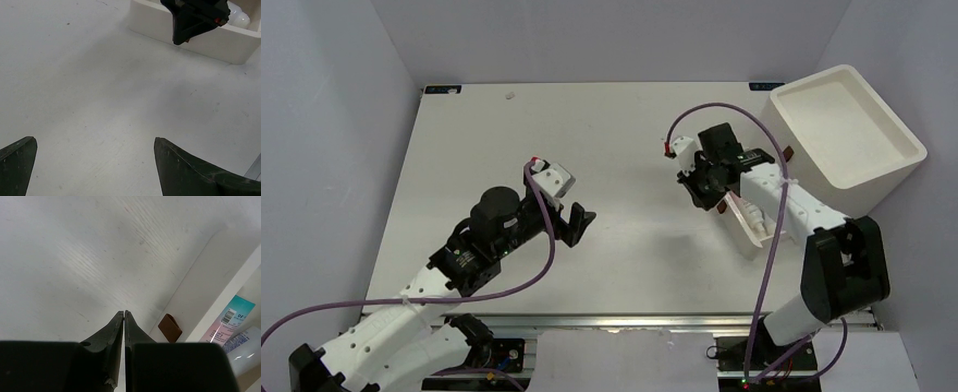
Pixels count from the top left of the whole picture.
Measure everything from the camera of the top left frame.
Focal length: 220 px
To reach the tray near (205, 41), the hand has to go right.
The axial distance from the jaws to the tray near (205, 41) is 315 millimeters.
